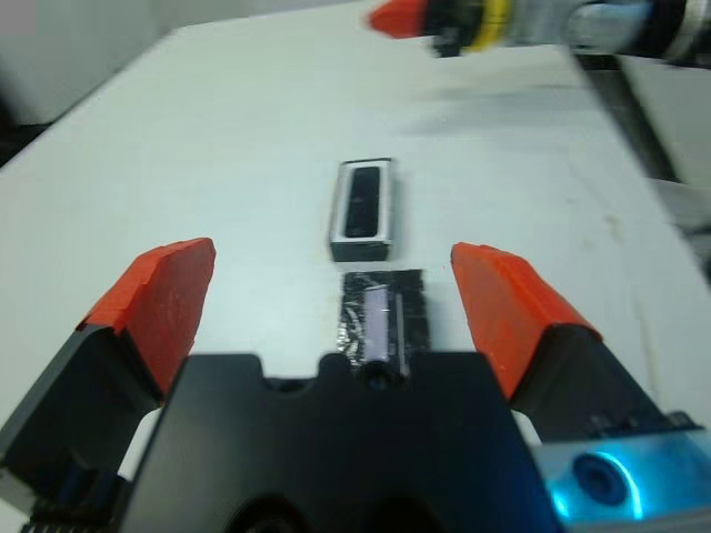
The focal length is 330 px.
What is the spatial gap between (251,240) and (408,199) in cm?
14.0

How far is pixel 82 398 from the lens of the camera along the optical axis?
0.07 metres

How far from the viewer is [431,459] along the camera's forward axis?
0.146 feet

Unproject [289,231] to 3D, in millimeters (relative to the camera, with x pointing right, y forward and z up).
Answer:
(-40, 289, 42)

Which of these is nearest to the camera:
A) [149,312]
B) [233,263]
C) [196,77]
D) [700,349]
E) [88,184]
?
[149,312]

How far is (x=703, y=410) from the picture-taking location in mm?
164

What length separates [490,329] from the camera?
0.10m

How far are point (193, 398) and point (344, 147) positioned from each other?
337 millimetres

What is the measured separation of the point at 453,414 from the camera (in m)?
0.05

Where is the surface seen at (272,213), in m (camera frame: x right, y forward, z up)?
(-0.057, 0.305, 0.061)

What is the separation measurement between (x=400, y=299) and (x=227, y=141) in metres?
0.31

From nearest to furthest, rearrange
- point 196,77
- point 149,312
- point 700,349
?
point 149,312, point 700,349, point 196,77

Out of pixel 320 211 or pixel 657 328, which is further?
pixel 320 211

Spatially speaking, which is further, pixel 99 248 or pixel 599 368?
pixel 99 248

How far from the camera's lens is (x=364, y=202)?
250 millimetres

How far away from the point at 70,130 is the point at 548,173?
2.041ft

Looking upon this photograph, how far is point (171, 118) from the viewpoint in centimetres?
45.4

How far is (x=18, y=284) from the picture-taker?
0.30m

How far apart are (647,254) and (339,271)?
0.685 ft

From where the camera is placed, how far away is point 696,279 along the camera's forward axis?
0.670 feet

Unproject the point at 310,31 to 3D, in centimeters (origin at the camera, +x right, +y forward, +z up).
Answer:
(-4.3, 56.9, 42.6)

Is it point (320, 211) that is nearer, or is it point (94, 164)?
point (320, 211)

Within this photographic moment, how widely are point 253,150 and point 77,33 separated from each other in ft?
7.61
